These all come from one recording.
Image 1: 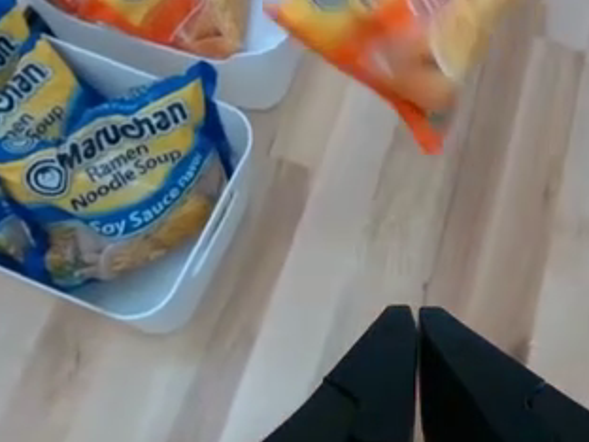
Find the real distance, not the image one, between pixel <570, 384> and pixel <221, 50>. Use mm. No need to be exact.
334 mm
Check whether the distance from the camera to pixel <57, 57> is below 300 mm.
nope
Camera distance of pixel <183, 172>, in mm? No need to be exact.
375 mm
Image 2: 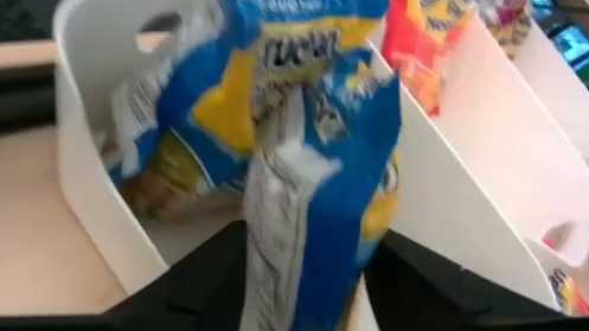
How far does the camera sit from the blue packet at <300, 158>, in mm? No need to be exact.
91 mm
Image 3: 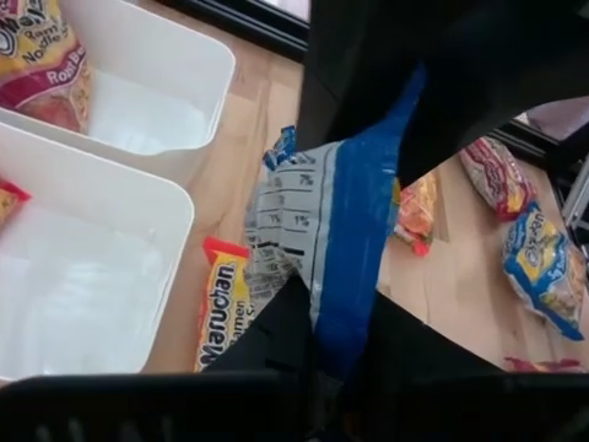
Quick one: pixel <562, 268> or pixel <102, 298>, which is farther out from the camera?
pixel <562, 268>
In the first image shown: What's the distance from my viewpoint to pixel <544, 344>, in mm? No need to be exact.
397 mm
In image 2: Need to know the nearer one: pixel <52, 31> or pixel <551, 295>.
pixel <551, 295>
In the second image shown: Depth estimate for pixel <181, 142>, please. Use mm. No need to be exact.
120 mm
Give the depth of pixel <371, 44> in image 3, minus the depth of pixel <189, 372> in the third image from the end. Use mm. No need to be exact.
-319 mm
